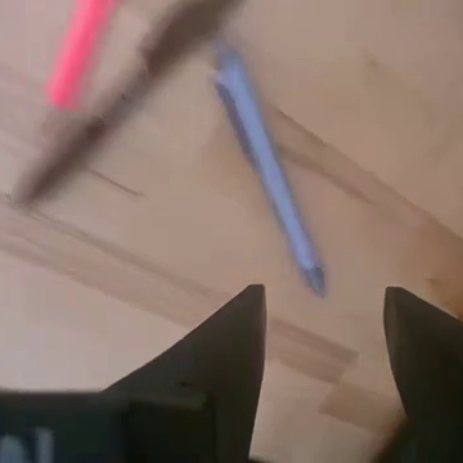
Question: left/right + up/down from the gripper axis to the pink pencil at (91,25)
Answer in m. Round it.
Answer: 0.09 m left / 0.08 m up

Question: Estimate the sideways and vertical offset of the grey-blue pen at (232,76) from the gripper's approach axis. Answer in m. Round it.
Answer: 0.04 m left / 0.06 m up

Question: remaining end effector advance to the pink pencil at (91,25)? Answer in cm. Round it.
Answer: Approximately 9 cm

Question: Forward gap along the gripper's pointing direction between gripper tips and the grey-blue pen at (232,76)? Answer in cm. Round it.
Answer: Approximately 10 cm

